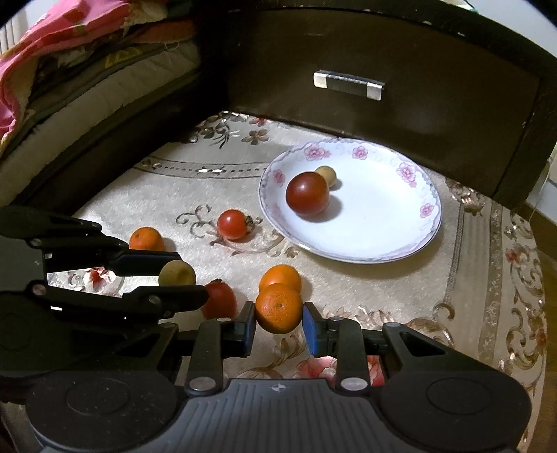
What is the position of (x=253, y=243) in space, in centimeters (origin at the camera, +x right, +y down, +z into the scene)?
(-2.4, -0.2, 24.1)

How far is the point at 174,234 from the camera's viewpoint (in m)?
0.251

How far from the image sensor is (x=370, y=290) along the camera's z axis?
0.657ft

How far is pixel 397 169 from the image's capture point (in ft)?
0.866

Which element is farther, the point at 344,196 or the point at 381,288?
the point at 344,196

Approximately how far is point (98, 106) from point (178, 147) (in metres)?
0.149

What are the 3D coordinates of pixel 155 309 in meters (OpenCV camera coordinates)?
(-0.062, 0.032, 0.116)

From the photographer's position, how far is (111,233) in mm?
254

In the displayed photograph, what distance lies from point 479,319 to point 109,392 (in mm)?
249

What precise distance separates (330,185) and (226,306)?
163 millimetres

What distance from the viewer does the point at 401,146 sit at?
0.290m

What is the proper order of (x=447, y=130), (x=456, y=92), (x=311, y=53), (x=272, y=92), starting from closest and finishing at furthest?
(x=456, y=92)
(x=447, y=130)
(x=311, y=53)
(x=272, y=92)

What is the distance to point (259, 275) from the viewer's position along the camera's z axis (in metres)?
0.219

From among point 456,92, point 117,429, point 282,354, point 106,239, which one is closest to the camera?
point 117,429

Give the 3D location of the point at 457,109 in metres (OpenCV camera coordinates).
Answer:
(0.201, -0.153, 0.210)

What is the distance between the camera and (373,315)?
0.187 metres

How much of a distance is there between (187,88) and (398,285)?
0.450 metres

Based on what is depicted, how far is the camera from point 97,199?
0.293m

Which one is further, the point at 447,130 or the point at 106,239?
the point at 447,130

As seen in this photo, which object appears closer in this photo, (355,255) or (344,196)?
(355,255)

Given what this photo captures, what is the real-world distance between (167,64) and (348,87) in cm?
29.2

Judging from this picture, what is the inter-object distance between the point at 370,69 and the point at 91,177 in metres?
0.399

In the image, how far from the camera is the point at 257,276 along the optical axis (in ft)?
0.717
